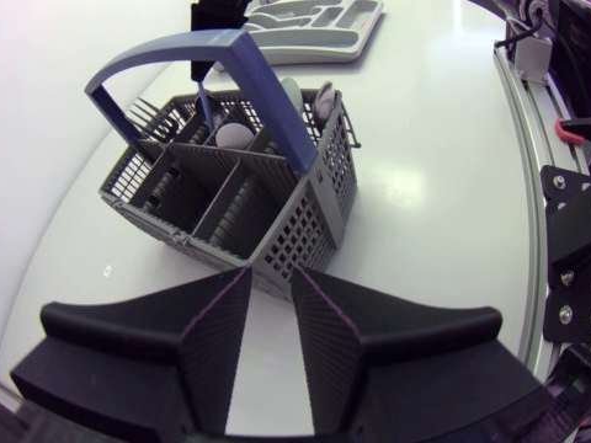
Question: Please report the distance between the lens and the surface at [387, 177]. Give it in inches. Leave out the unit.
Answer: 11.3

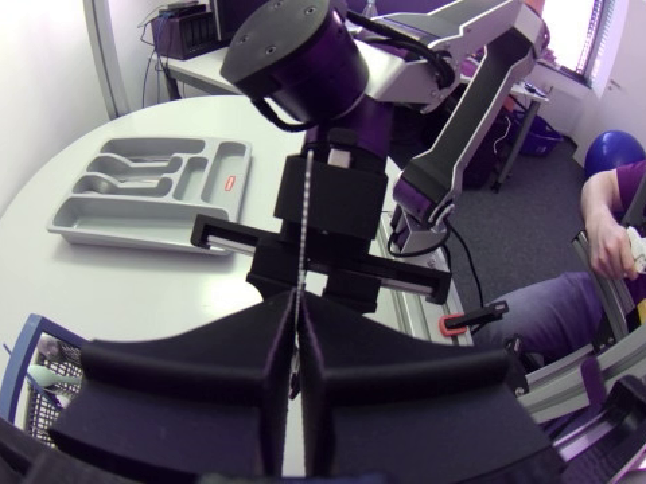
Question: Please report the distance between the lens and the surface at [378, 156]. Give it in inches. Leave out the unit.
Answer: 6.8

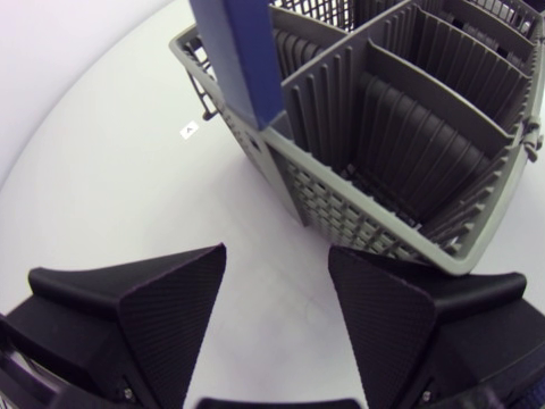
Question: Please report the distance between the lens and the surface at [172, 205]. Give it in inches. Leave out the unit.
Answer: 8.3

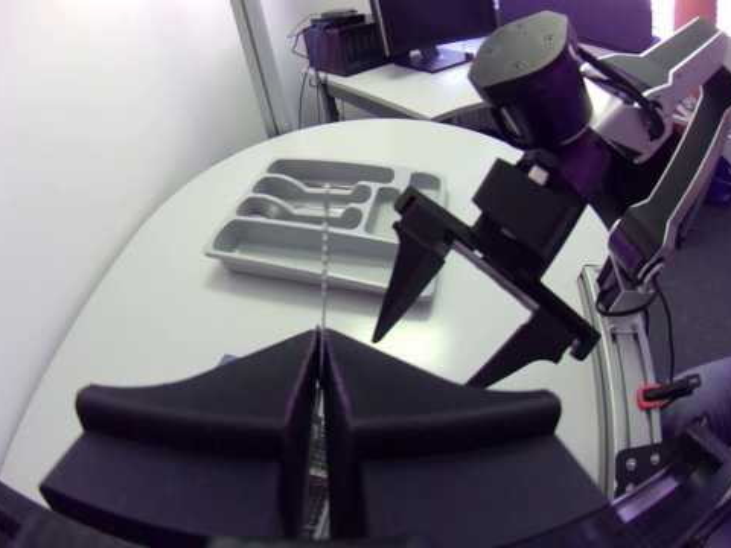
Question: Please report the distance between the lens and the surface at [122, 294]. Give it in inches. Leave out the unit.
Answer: 21.1

